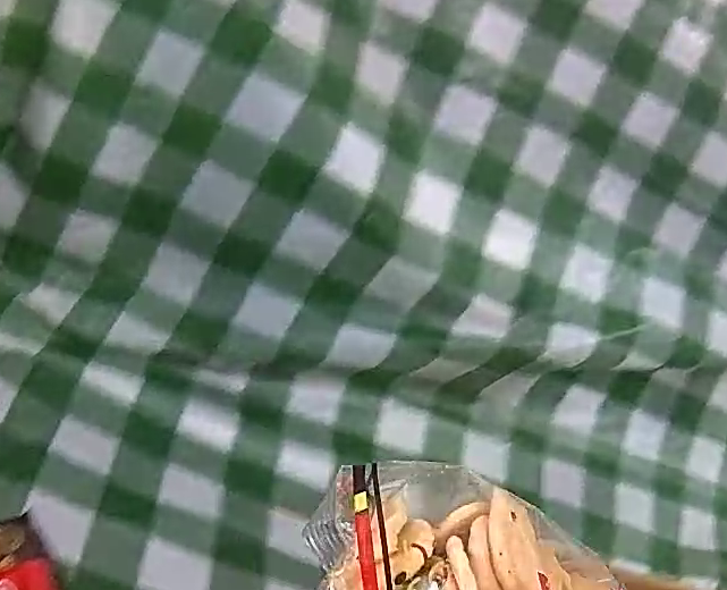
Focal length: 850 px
### Compute the norm of the vector from the spot at pixel (264, 525) to the spot at pixel (585, 138). In m, please.
approximately 0.321 m

### Would you say the spot at pixel (408, 191) or the spot at pixel (264, 525) is farther from the camera?
the spot at pixel (408, 191)

### Checking: how far is the spot at pixel (537, 292) from the spot at pixel (642, 421) (m)?
approximately 0.147 m

### The spot at pixel (537, 292): more than 1 m from the lens or not? Write 1 for yes and 0 for no.
0

### Please estimate how far the spot at pixel (673, 379) lies from the spot at pixel (408, 191). In m, please.
approximately 0.257 m

### camera to the spot at pixel (673, 379) distance pls
In m, please.
approximately 0.600 m

### Tell me the distance from the viewpoint to the spot at pixel (585, 138). In m, please.
approximately 0.543 m

